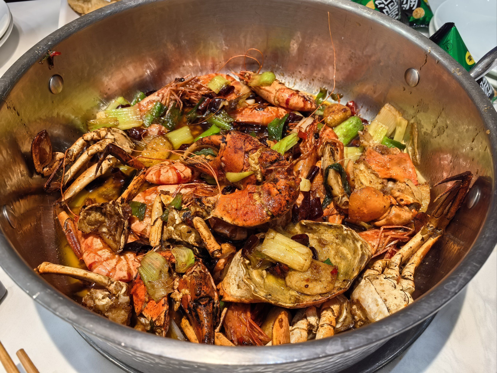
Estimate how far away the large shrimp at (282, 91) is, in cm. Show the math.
Edge pixels: (238, 73), (313, 110)
Real size: about 9.3 cm
Size in pixels = sqrt((313 - 238)^2 + (110 - 73)^2) = 84 px
Focal length: about 390 px
Depth = focal length * real size / size in pixels = 390 * 9.3 / 84 = 43.2 cm
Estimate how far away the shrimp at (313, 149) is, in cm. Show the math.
Edge pixels: (293, 171), (336, 134)
Real size: about 5.4 cm
Size in pixels = sqrt((336 - 293)^2 + (171 - 134)^2) = 57 px
Depth = focal length * real size / size in pixels = 390 * 5.4 / 57 = 36.9 cm
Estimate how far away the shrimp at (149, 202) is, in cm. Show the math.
Edge pixels: (139, 235), (195, 182)
Real size: about 5.3 cm
Size in pixels = sqrt((195 - 139)^2 + (235 - 182)^2) = 77 px
Depth = focal length * real size / size in pixels = 390 * 5.3 / 77 = 26.8 cm
